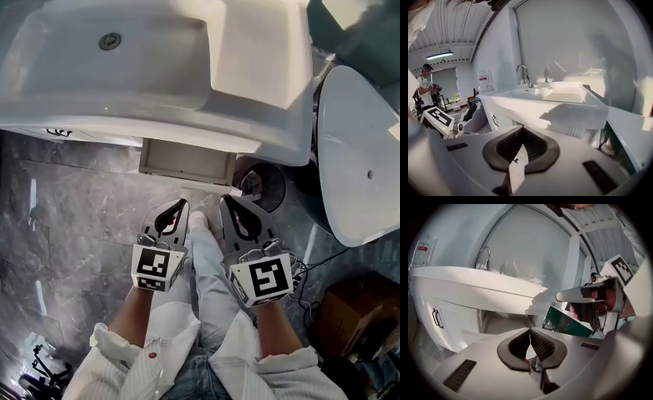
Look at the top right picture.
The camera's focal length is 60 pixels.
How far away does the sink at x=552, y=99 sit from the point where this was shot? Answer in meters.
Its depth is about 0.271 meters.

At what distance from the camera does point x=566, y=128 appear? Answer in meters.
It's about 0.177 meters away.

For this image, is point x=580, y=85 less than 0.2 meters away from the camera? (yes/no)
no

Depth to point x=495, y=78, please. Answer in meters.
I'd say 1.177 meters.

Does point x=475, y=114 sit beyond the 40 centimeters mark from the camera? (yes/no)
yes

